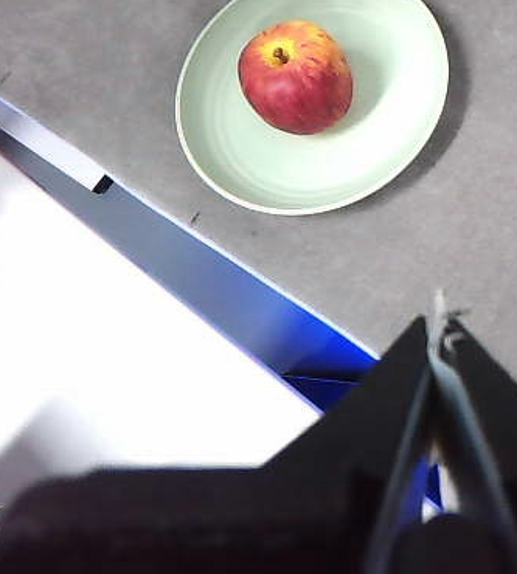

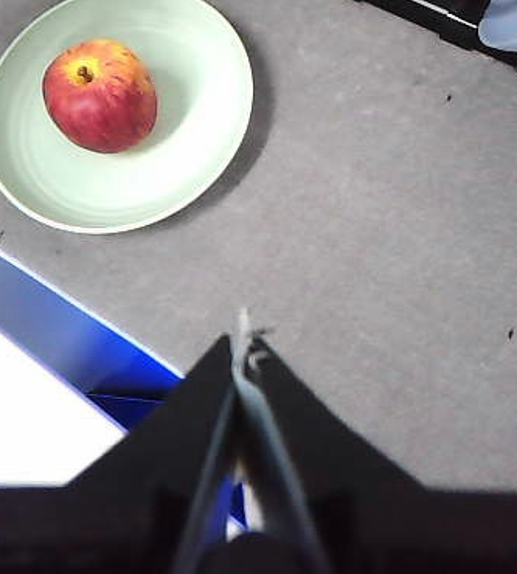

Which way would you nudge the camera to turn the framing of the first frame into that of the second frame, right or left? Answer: Right.
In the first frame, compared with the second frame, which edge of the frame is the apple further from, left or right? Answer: Left.
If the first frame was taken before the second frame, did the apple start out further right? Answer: Yes.
